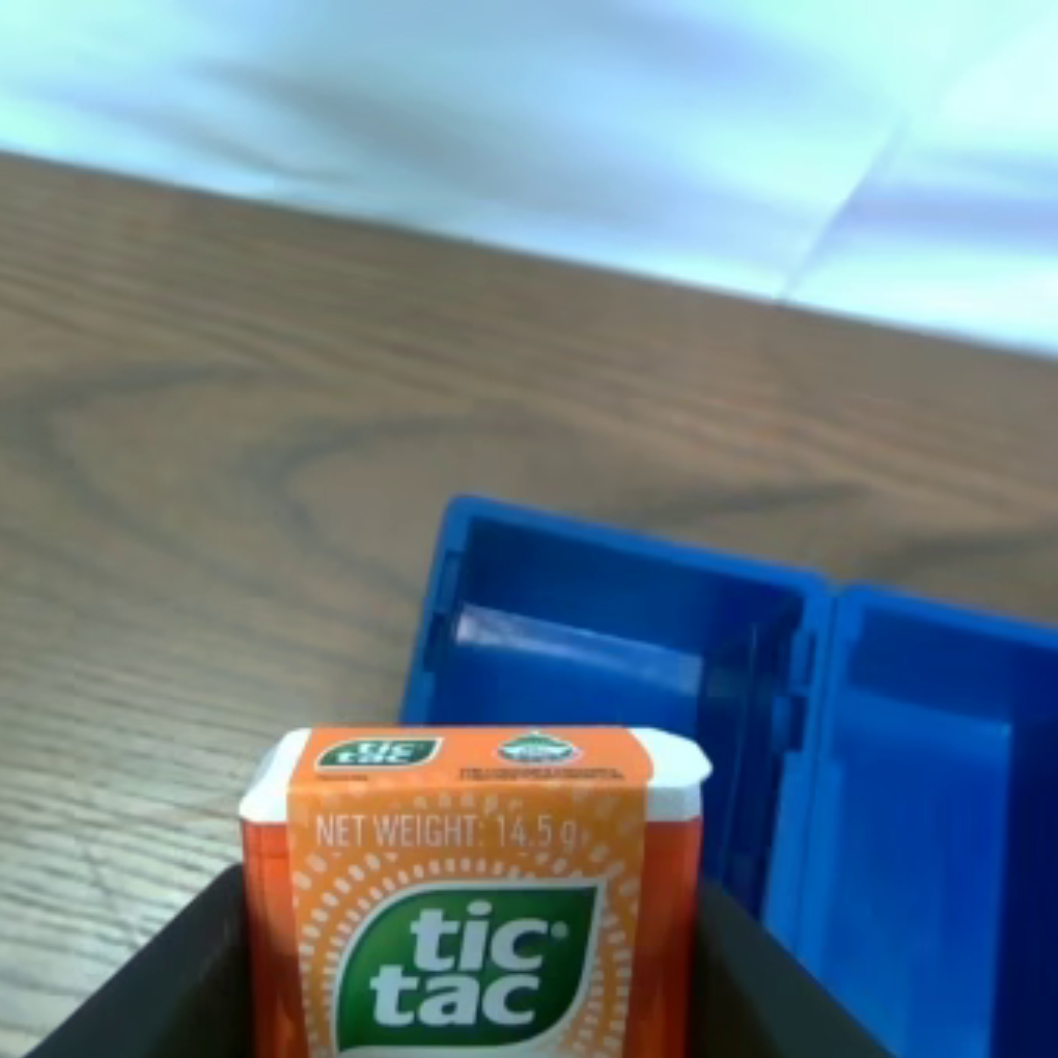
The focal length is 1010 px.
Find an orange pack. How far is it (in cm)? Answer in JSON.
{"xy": [468, 854], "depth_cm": 7.1}
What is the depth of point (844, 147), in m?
0.283
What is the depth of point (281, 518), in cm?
33.9
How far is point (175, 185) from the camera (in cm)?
37.4
